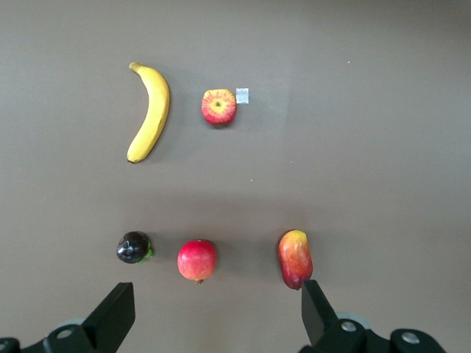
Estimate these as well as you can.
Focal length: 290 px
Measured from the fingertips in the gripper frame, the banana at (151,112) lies 0.151 m to the left, 0.156 m up and 0.382 m forward.
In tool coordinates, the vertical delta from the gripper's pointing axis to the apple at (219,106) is 0.161 m up.
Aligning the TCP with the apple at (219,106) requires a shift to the left.
